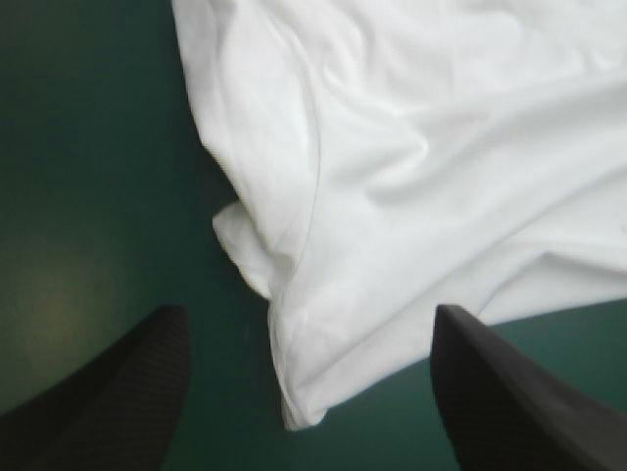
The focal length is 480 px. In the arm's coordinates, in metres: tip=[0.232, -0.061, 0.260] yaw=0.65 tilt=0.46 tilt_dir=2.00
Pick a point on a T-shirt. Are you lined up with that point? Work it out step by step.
T-shirt: pixel (421, 154)
Spot straight below the gripper: (282, 287)
Offset right in the picture ≈ 0.092 m
Offset up in the picture ≈ 0.082 m
Picture right, in the arm's axes = (cos(yaw), sin(yaw)) = (cos(0.65), sin(0.65)) = (0.796, 0.605)
Picture up, in the arm's axes = (-sin(yaw), cos(yaw)) = (-0.605, 0.796)
Move = offset right · picture right + offset up · picture up = 0.092 · (0.796, 0.605) + 0.082 · (-0.605, 0.796) = (0.024, 0.121) m
Goal = tip + move = (0.232, -0.061) + (0.024, 0.121) = (0.256, 0.060) m
Length of the move = √(0.024² + 0.121²) = 0.123 m
Lined up (within 0.02 m)? 0.123 ≥ 0.02, so no
